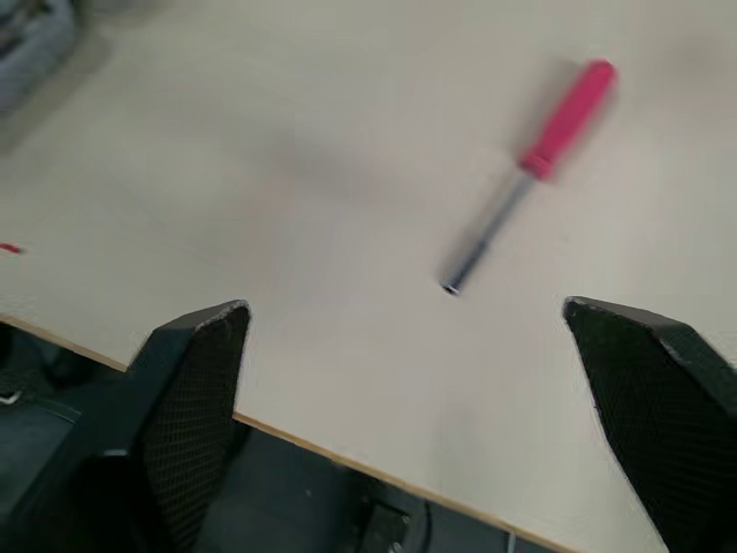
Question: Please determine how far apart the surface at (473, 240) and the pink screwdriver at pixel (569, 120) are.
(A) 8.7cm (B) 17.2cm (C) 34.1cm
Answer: A

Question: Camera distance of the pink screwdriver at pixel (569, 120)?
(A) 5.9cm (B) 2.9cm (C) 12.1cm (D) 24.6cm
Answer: D

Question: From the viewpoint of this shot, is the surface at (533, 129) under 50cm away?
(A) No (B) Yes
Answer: B

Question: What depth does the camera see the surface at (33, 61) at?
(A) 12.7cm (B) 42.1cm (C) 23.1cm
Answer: C

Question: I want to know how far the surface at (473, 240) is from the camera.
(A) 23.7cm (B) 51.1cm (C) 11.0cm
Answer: A

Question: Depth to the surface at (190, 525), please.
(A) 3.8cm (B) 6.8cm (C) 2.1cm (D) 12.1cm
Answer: B

